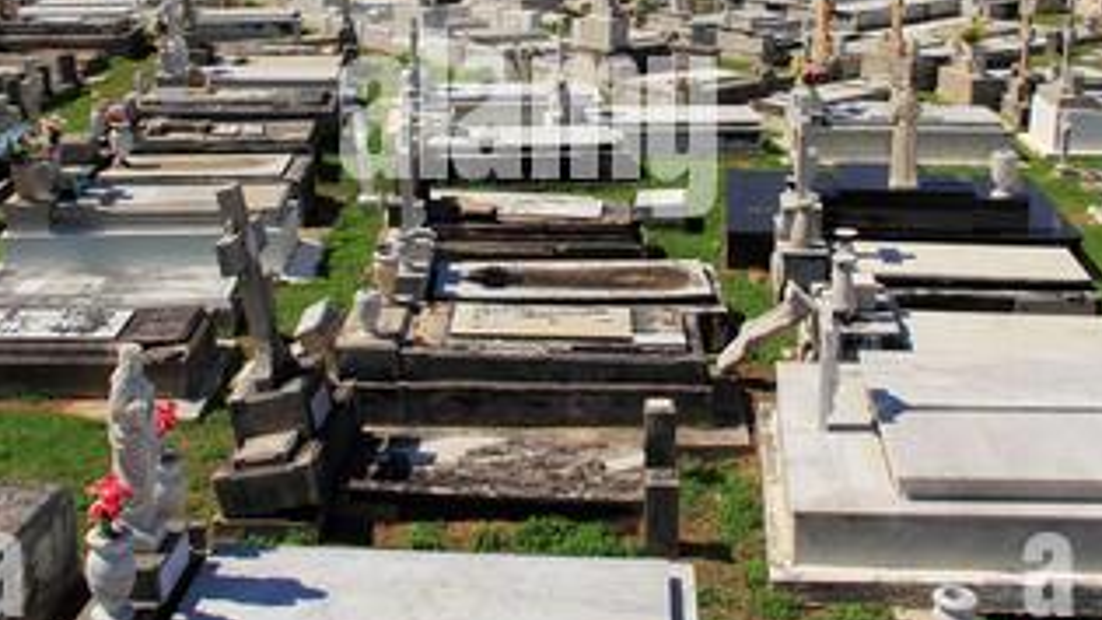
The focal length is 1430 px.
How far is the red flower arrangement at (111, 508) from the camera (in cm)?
534.8
